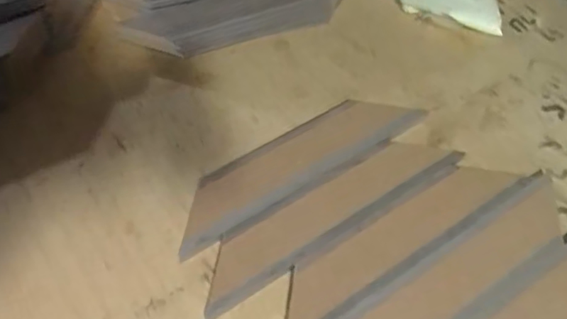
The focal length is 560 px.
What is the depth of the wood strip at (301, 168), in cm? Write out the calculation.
Edges: (179, 255), (424, 110)
True size ≈ 21.2 cm
Size in the image = √((424 - 179)² + (255 - 110)²) = 285 px
Depth = focal length × true size / size in the image = 560 × 21.2 / 285 = 41.7 cm
